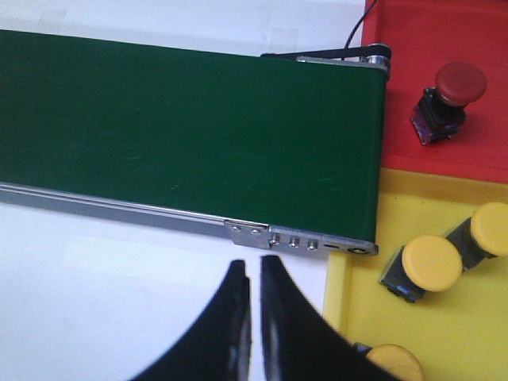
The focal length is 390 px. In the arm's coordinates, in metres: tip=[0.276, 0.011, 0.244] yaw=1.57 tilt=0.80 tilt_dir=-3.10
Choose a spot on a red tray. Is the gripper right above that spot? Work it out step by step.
Red tray: at (429, 33)
Spot straight below the gripper: (276, 338)
Offset right in the picture ≈ 0.181 m
Offset up in the picture ≈ 0.304 m
Picture right, in the arm's axes = (cos(yaw), sin(yaw)) = (cos(1.57), sin(1.57)) = (0.001, 1.000)
Picture up, in the arm's axes = (-sin(yaw), cos(yaw)) = (-1.000, 0.001)
Move = offset right * picture right + offset up * picture up = 0.181 * (0.001, 1.000) + 0.304 * (-1.000, 0.001) = (-0.304, 0.181) m
New position = tip + move = (0.276, 0.011) + (-0.304, 0.181) = (-0.028, 0.192) m
Length of the move = sqrt((-0.304)^2 + 0.181^2) = 0.354 m
Lined up (within 0.02 m)? 0.354 >= 0.02, so no
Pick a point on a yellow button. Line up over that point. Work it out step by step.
Yellow button: at (431, 258)
Spot straight below the gripper: (276, 338)
Offset right in the picture ≈ 0.109 m
Offset up in the picture ≈ 0.044 m
Picture right, in the arm's axes = (cos(yaw), sin(yaw)) = (cos(1.57), sin(1.57)) = (0.001, 1.000)
Picture up, in the arm's axes = (-sin(yaw), cos(yaw)) = (-1.000, 0.001)
Move = offset right * picture right + offset up * picture up = 0.109 * (0.001, 1.000) + 0.044 * (-1.000, 0.001) = (-0.044, 0.109) m
New position = tip + move = (0.276, 0.011) + (-0.044, 0.109) = (0.232, 0.120) m
Length of the move = sqrt((-0.044)^2 + 0.109^2) = 0.118 m
Lined up before moving (within 0.02 m)? 0.118 >= 0.02, so no
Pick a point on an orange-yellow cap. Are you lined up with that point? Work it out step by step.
Orange-yellow cap: at (392, 357)
Spot straight below the gripper: (276, 338)
Offset right in the picture ≈ 0.073 m
Offset up in the picture ≈ -0.016 m
Picture right, in the arm's axes = (cos(yaw), sin(yaw)) = (cos(1.57), sin(1.57)) = (0.001, 1.000)
Picture up, in the arm's axes = (-sin(yaw), cos(yaw)) = (-1.000, 0.001)
Move = offset right * picture right + offset up * picture up = 0.073 * (0.001, 1.000) + (-0.016) * (-1.000, 0.001) = (0.016, 0.073) m
New position = tip + move = (0.276, 0.011) + (0.016, 0.073) = (0.292, 0.084) m
Length of the move = sqrt(0.016^2 + 0.073^2) = 0.075 m
Lined up (within 0.02 m)? 0.075 >= 0.02, so no
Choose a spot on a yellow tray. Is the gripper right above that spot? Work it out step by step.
Yellow tray: at (454, 329)
Spot straight below the gripper: (276, 338)
Offset right in the picture ≈ 0.144 m
Offset up in the picture ≈ 0.005 m
Picture right, in the arm's axes = (cos(yaw), sin(yaw)) = (cos(1.57), sin(1.57)) = (0.001, 1.000)
Picture up, in the arm's axes = (-sin(yaw), cos(yaw)) = (-1.000, 0.001)
Move = offset right * picture right + offset up * picture up = 0.144 * (0.001, 1.000) + 0.005 * (-1.000, 0.001) = (-0.005, 0.144) m
New position = tip + move = (0.276, 0.011) + (-0.005, 0.144) = (0.271, 0.155) m
Length of the move = sqrt((-0.005)^2 + 0.144^2) = 0.144 m
Lined up (within 0.02 m)? 0.144 >= 0.02, so no
